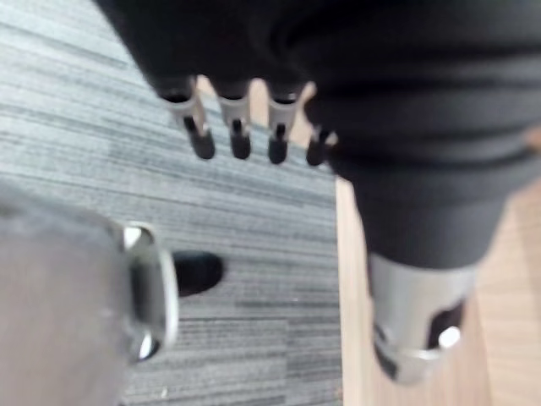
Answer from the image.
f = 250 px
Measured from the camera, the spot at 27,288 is 6.9 cm away.
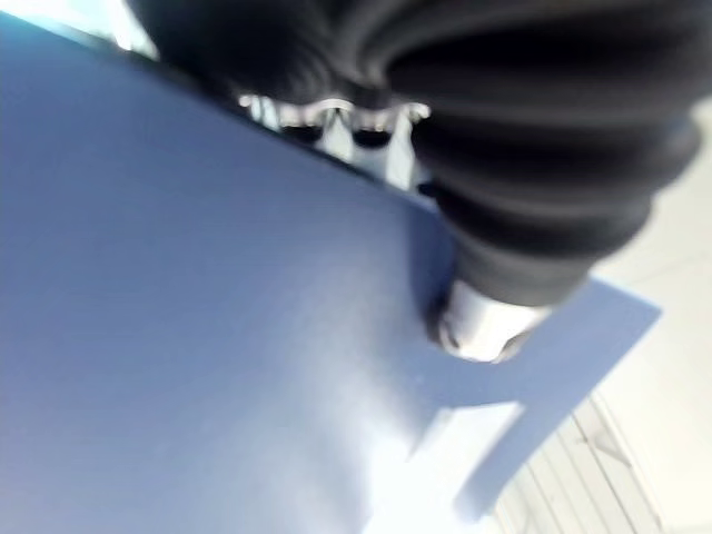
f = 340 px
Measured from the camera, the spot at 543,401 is 19.3 cm away.
